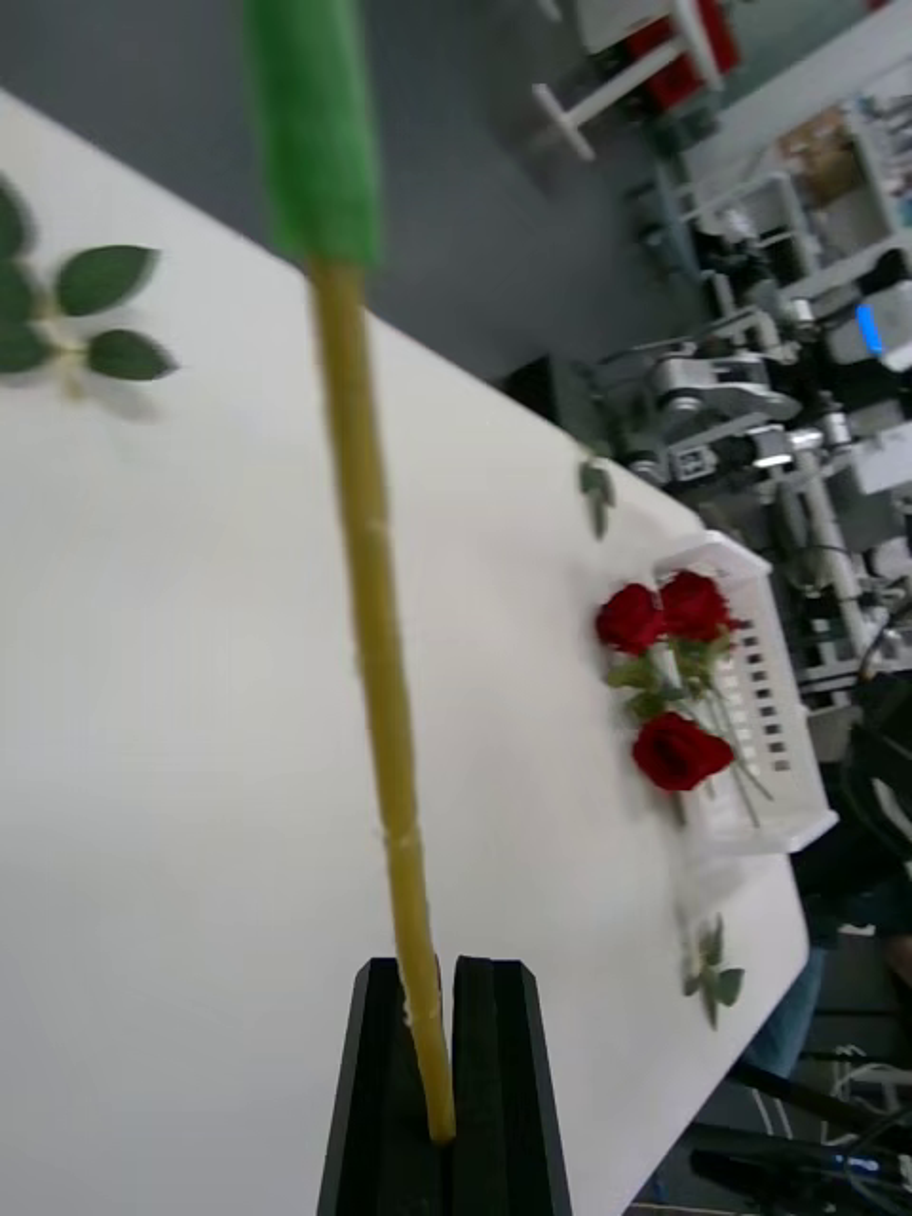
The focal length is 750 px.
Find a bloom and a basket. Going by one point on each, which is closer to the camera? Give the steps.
Bloom: at (673, 753), depth: about 78.0 cm
Basket: at (768, 724), depth: about 102.4 cm
Compare the depths: 78.0 < 102.4
Closer to the camera: bloom
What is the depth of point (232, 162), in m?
1.796
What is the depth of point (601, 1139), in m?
0.567
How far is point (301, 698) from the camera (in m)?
0.447
